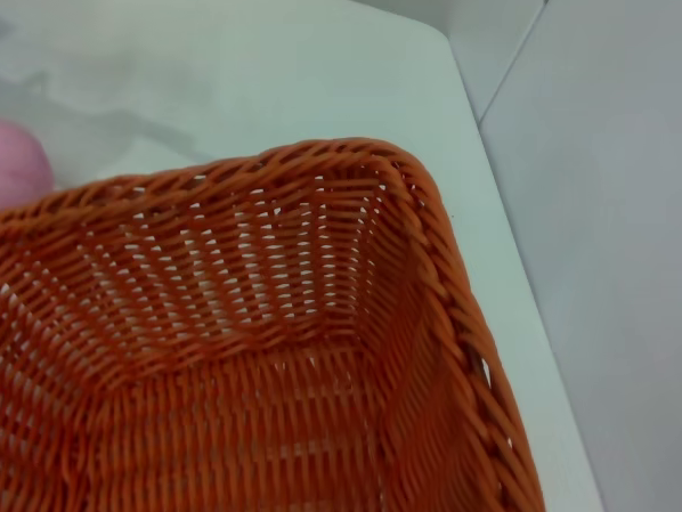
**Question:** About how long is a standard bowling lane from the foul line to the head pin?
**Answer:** It is about 18 metres (60 feet) long.

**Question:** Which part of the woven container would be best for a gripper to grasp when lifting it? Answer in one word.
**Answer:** Rim

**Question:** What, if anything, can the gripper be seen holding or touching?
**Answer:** Nothing visible

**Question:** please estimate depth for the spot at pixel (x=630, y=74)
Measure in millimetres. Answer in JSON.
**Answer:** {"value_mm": 425}

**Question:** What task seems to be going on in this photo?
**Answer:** Possibly putting something into a basket

